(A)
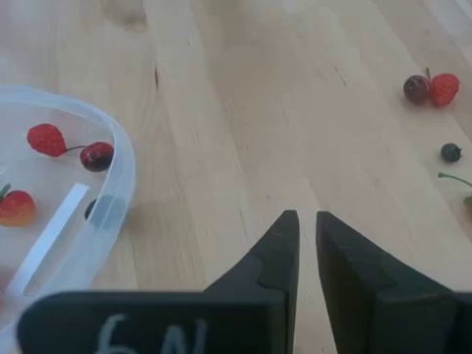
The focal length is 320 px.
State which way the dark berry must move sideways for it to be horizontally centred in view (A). left
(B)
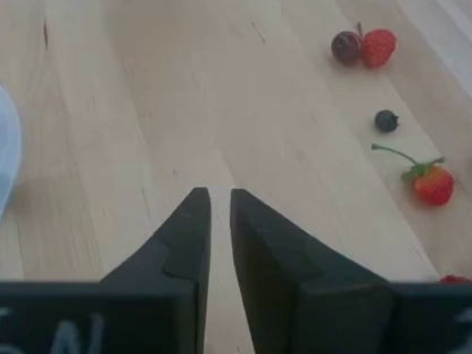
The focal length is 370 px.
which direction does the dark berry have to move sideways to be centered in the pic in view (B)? left
